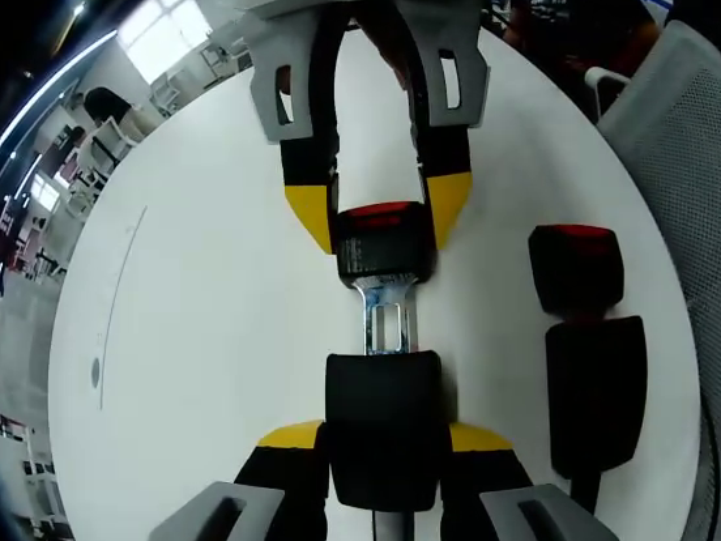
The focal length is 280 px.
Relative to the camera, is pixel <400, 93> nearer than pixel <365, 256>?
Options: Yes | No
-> No
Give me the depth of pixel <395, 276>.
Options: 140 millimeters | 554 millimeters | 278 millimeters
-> 140 millimeters
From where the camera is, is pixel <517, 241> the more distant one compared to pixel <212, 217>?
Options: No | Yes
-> No
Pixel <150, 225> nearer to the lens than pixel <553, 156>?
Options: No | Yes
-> No
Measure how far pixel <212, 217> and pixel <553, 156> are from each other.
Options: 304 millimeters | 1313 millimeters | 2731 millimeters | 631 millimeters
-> 304 millimeters
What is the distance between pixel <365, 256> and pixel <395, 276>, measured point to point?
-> 18 millimeters
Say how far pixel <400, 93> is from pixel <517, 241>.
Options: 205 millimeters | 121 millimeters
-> 205 millimeters
